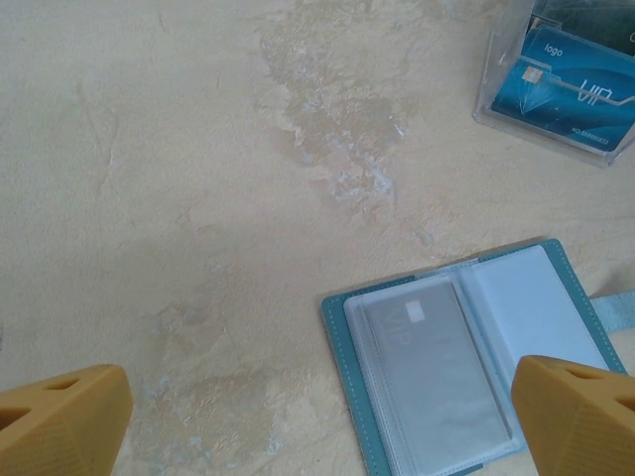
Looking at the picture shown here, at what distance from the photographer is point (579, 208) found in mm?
264

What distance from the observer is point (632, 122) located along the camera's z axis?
261 mm

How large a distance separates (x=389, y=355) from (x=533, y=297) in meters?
0.096

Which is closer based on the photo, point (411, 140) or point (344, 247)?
point (344, 247)

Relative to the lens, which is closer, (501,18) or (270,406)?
(270,406)

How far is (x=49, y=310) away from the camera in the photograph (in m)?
0.197

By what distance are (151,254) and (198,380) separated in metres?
0.073

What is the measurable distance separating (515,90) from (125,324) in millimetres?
285

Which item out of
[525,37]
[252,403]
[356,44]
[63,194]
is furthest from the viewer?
[356,44]

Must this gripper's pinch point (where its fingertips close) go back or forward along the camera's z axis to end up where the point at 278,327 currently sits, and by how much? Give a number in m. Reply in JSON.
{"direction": "forward", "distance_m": 0.116}

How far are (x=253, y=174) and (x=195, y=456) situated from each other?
0.511 ft

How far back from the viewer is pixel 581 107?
0.859 feet

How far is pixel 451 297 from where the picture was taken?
8.49 inches

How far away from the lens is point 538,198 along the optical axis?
262 mm

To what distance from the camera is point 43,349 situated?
0.191 metres

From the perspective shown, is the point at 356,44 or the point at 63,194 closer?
the point at 63,194

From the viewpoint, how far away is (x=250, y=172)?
0.787ft

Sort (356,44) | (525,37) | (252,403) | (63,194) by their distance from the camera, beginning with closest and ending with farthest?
(252,403), (63,194), (525,37), (356,44)

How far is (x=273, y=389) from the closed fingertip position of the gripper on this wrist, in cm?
11.7

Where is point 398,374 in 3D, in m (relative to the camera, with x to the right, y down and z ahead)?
(0.044, 0.071, 0.198)

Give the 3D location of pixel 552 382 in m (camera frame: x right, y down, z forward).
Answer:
(0.048, 0.029, 0.076)

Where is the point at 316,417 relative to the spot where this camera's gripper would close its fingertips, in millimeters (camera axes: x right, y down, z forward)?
(0, 59, 103)

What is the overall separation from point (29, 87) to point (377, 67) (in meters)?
0.231

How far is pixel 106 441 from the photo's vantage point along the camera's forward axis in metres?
0.087

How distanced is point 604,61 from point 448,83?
96 mm

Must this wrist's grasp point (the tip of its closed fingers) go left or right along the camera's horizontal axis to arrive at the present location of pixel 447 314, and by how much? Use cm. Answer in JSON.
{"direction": "right", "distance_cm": 7.3}

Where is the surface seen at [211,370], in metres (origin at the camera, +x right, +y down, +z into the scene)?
(-0.052, 0.069, 0.198)
